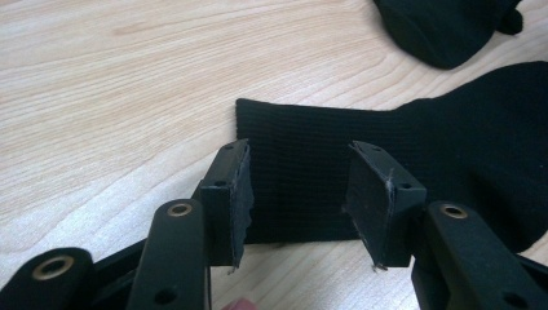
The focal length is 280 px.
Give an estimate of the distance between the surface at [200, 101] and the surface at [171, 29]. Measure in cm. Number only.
6.4
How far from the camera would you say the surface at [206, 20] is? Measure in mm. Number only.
191
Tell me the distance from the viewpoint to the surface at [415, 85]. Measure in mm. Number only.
185
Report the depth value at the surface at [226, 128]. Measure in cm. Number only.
15.0
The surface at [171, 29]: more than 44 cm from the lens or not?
no
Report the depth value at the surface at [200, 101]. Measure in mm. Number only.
156
